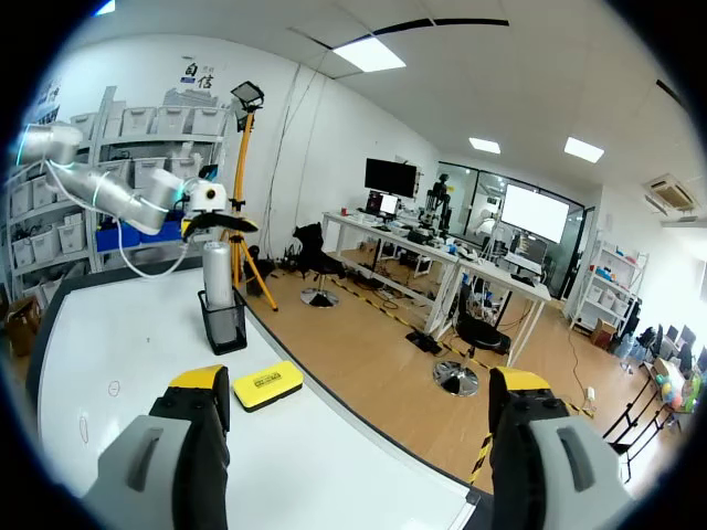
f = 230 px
> Which of pixel (507, 316) and pixel (387, 395) is at the front, depth-wise?
A: pixel (387, 395)
B: pixel (507, 316)
A: pixel (387, 395)
> Which of pixel (251, 235) and pixel (359, 139) is at the front, depth-wise?
A: pixel (359, 139)
B: pixel (251, 235)
B: pixel (251, 235)
> Which of pixel (355, 119) and pixel (430, 83) is at the front, depth-wise?
A: pixel (355, 119)
B: pixel (430, 83)
B: pixel (430, 83)
> Find the distance between pixel (341, 71) and the camera.
A: 2.17 m
B: 1.11 m
A: 2.17 m
> What is the distance between pixel (387, 395) and pixel (359, 139), measured point to point?
A: 3.40 m
B: 1.85 m
C: 1.01 m
D: 0.55 m
A: 3.40 m
> Can you estimate how far pixel (430, 83) is from pixel (507, 316)?
A: 31.58 m
B: 7.04 m
C: 3.32 m
D: 14.91 m
C: 3.32 m
